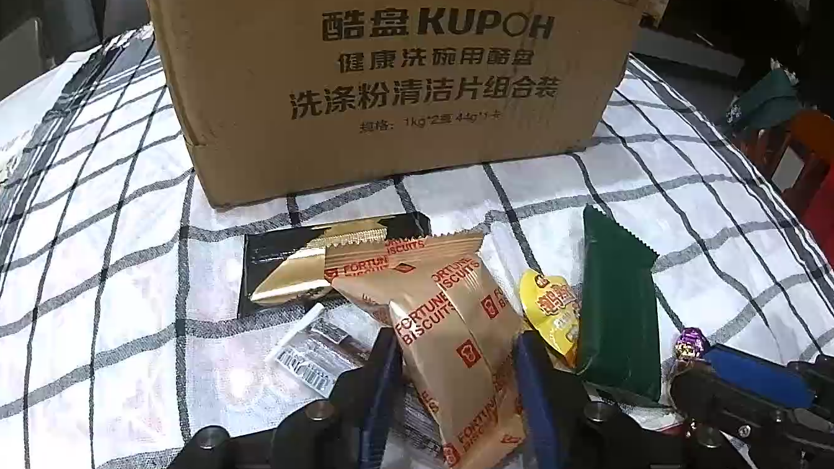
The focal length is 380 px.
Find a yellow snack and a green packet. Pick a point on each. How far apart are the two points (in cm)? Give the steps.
Yellow snack: pixel (550, 304), depth: about 14.3 cm
Green packet: pixel (619, 327), depth: about 14.2 cm
Gap in the image plane: about 3.1 cm
Depth gap = 14.3 - 14.2 = 0.1 cm
Distance = sqrt(gap in the image plane^2 + depth gap^2) = sqrt(3.1^2 + 0.1^2) = 3.1 cm
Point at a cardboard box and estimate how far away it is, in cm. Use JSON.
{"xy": [344, 27], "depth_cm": 12.4}
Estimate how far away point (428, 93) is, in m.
0.164
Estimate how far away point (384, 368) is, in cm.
9.6
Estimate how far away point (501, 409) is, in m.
0.109
